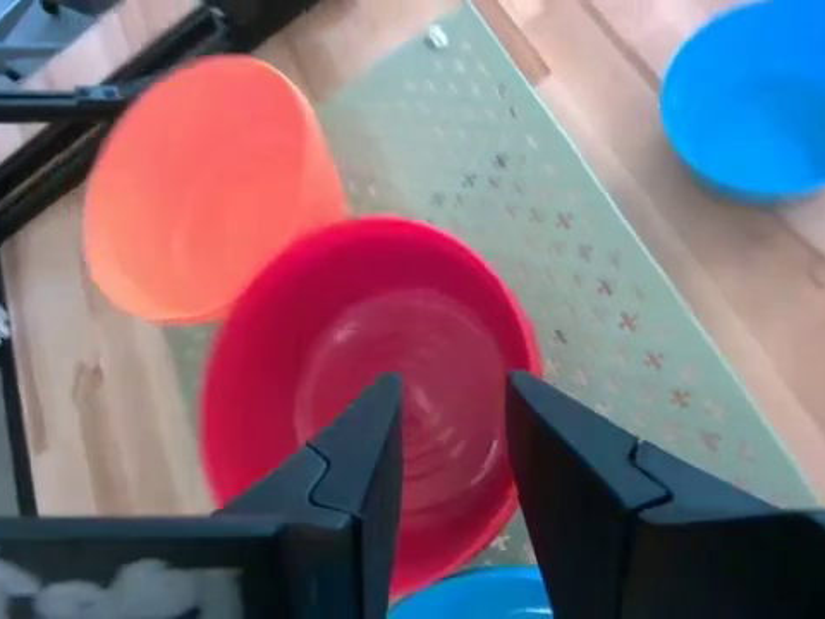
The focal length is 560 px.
The gripper tips — how far from the blue bowl at pixel 791,91?
[A] 159 mm
[B] 34 mm
[C] 345 mm
[D] 73 mm
Answer: C
Along the line the hand is pointing, how far ahead of the fingertips does the red bowl at pixel 375,300 lie?
[A] 69 mm
[B] 214 mm
[C] 378 mm
[D] 121 mm
Answer: D
Should the TCP slide left or right to align with the red bowl at pixel 375,300?
[A] right
[B] left
Answer: B
